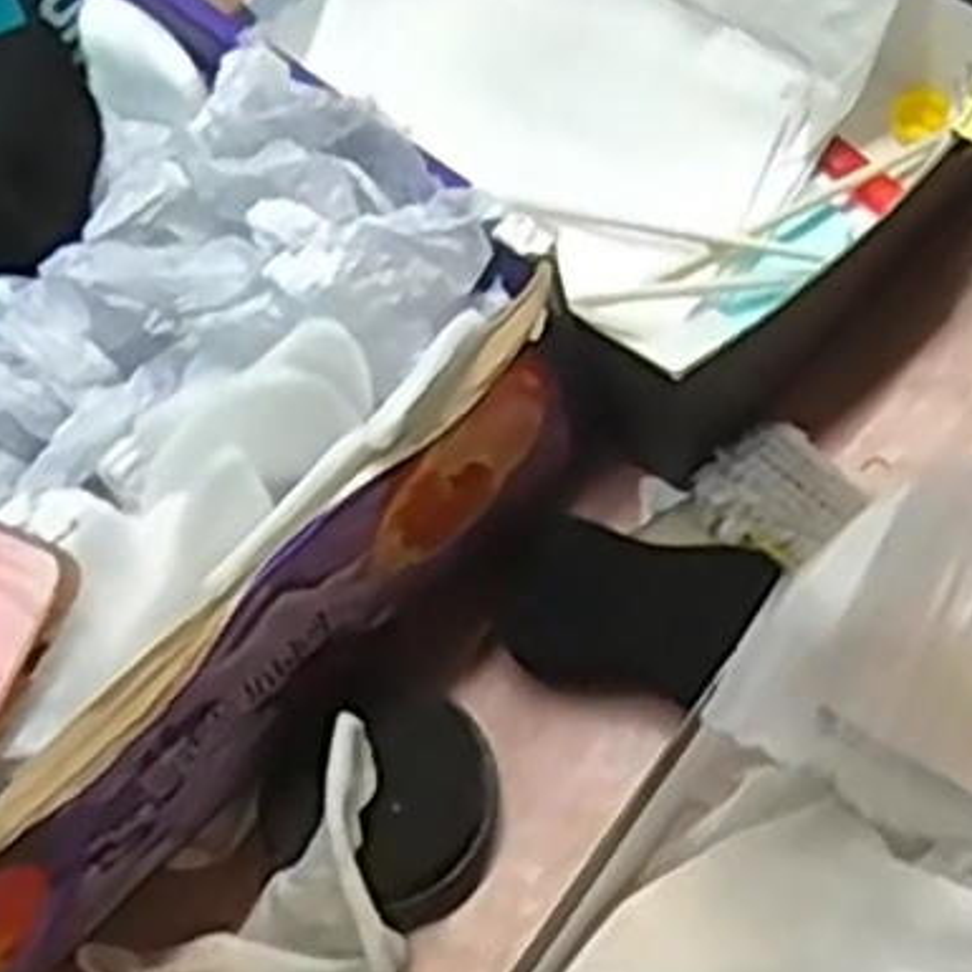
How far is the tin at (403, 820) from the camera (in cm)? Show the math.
Endpoints: (412, 691), (411, 935)
Actual span: about 9.5 cm
Span in the image = sqrt((412 - 411)^2 + (935 - 691)^2) = 244 px
Focal length: about 1630 px
Distance = focal length * actual span / span in the image = 1630 * 9.5 / 244 = 63.5 cm
